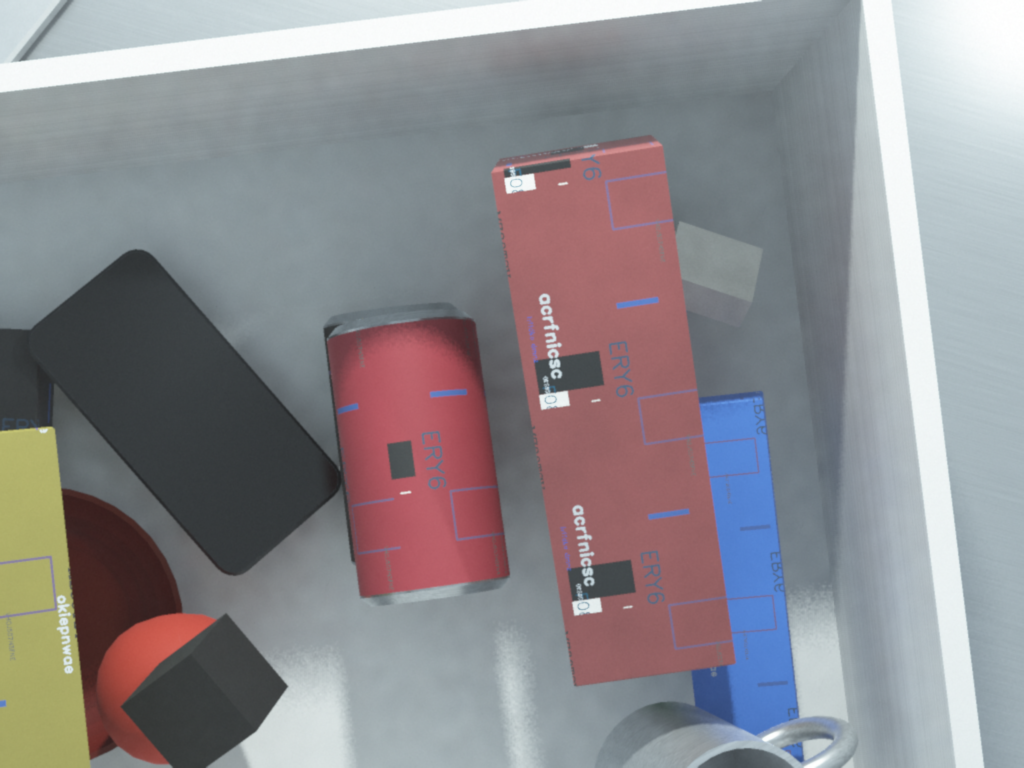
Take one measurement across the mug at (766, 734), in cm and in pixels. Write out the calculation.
Real size ~ 10.7 cm
Edges: (609, 734), (856, 734)
Apparent size = 856 - 609 = 247 px
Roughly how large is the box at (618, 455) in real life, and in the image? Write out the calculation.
Real size ~ 21.5 cm
Edges: (575, 147), (650, 675)
Apparent size = sqrt((650 - 575)**2 + (675 - 147)**2) = 533 px
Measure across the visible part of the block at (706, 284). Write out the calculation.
Real size ~ 3.9 cm
Edges: (697, 313), (723, 236)
Apparent size = sqrt((723 - 697)**2 + (313 - 236)**2) = 81 px
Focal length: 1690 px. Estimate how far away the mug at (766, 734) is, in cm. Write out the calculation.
Depth = focal length * real size / apparent size = 1690 * 10.7 / 247 = 73.2 cm
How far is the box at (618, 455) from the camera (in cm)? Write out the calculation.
Depth = focal length * real size / apparent size = 1690 * 21.5 / 533 = 68.2 cm
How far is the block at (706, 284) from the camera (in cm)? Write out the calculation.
Depth = focal length * real size / apparent size = 1690 * 3.9 / 81 = 81.4 cm
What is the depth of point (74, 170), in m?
0.83
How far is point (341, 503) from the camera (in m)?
0.84
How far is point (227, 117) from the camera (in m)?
0.74
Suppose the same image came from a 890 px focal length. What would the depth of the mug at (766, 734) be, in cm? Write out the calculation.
Depth = focal length * real size / apparent size = 890 * 10.7 / 247 = 38.6 cm
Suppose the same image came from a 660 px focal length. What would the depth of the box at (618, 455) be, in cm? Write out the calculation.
Depth = focal length * real size / apparent size = 660 * 21.5 / 533 = 26.6 cm
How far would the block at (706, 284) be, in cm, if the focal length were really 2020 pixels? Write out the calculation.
Depth = focal length * real size / apparent size = 2020 * 3.9 / 81 = 97.3 cm
